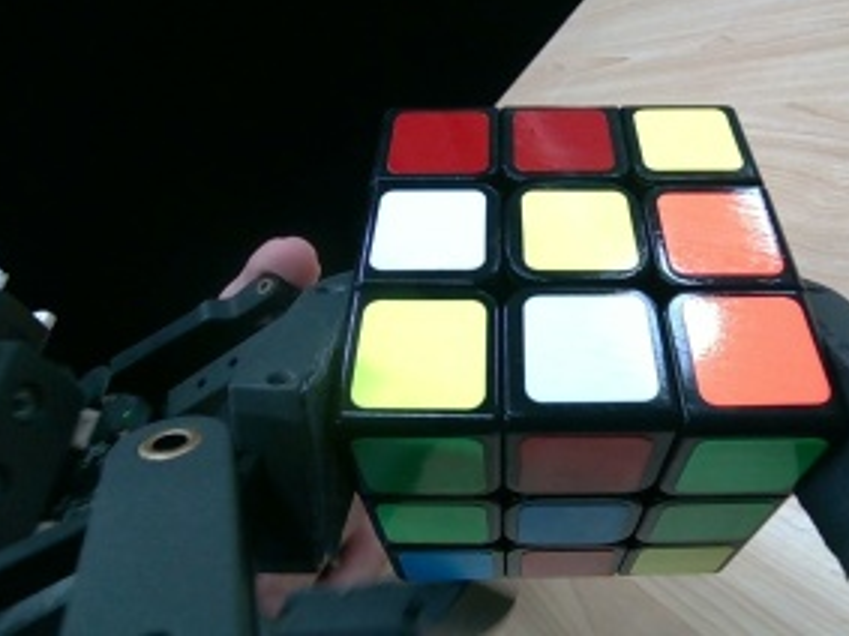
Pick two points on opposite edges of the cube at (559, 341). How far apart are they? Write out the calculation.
Actual size ≈ 5.7 cm
Edge pixels: (350, 346), (818, 336)
Size in the image = √((818 - 350)² + (346 - 336)²) = 468 px
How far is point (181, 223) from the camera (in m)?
0.932
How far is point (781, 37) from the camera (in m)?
0.344
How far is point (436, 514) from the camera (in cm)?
8.9
